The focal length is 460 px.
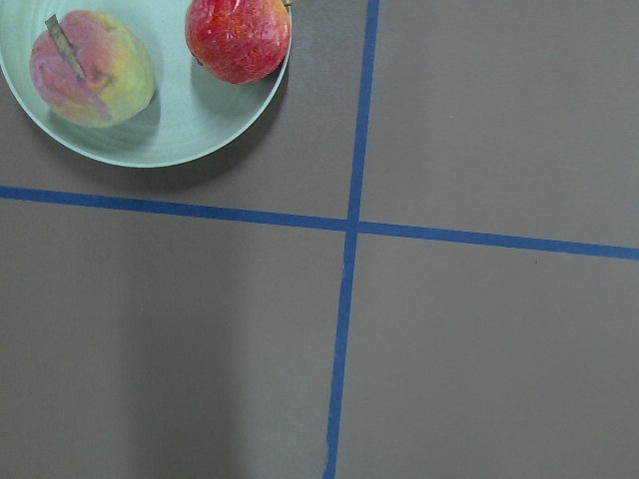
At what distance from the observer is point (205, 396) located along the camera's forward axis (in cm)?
38.7

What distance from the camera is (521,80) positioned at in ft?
1.371

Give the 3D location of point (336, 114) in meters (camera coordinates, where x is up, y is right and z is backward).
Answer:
(0.108, 0.015, -0.402)

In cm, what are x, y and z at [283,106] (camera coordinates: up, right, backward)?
(11.4, -3.2, -39.8)

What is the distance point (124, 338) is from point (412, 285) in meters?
0.248

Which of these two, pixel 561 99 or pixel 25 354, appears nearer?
pixel 25 354

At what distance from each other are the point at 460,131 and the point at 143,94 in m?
0.267

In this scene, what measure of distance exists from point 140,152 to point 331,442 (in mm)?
291

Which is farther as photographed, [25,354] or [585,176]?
[585,176]

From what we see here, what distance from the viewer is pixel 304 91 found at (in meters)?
0.400

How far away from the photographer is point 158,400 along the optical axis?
383 mm

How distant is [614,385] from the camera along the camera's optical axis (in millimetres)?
420

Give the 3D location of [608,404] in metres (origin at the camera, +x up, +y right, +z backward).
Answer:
(-0.153, 0.264, -0.419)

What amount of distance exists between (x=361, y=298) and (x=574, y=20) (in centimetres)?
32.4

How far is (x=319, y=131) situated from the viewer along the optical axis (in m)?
0.400

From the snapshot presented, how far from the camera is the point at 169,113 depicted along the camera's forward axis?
0.384 meters

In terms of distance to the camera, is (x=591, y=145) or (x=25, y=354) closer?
(x=25, y=354)

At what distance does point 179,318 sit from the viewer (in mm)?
386

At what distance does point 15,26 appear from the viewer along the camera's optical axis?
0.356 meters

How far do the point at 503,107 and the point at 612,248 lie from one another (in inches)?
6.49

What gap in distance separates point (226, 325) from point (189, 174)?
132 mm
